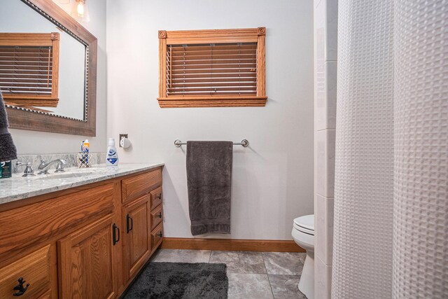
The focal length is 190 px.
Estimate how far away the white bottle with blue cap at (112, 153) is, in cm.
152.6
